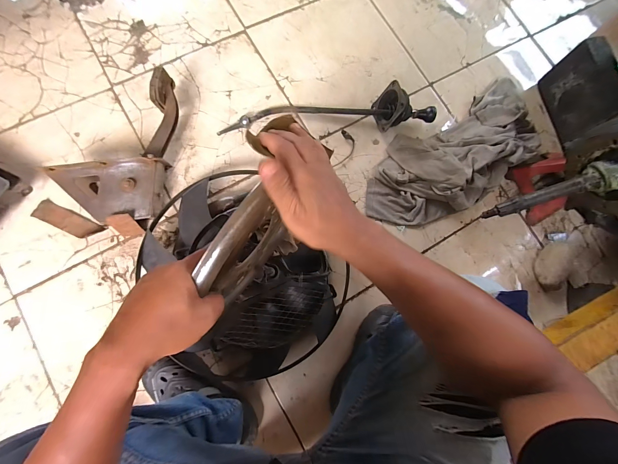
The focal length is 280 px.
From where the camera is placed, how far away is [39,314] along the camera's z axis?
24.82 inches

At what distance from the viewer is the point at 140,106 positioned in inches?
29.10

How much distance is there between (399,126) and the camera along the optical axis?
0.793 metres

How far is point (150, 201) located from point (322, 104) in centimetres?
51.2

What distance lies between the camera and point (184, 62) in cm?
76.4

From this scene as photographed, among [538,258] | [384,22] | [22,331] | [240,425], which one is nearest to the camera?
[240,425]

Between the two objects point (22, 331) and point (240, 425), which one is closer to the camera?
point (240, 425)

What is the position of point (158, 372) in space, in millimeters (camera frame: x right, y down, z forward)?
(-308, 288, 572)

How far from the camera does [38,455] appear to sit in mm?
203

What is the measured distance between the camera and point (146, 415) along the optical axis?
409mm

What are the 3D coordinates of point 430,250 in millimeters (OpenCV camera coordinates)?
(326, 49, 748)

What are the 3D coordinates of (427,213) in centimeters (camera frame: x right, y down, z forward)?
(31.8, -4.9, 74.9)

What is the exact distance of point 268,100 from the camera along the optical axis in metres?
0.769

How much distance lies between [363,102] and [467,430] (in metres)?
0.757

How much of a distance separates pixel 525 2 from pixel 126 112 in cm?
122.4

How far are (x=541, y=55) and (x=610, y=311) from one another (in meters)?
0.753

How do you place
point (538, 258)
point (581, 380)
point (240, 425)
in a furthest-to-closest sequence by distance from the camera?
point (538, 258) → point (240, 425) → point (581, 380)

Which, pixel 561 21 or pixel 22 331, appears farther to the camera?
pixel 561 21

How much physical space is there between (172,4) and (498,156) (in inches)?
38.61

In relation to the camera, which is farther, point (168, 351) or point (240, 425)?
point (240, 425)

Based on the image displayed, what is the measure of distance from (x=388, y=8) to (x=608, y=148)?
0.696 metres

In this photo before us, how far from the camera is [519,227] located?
76.7 cm

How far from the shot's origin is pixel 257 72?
0.779m
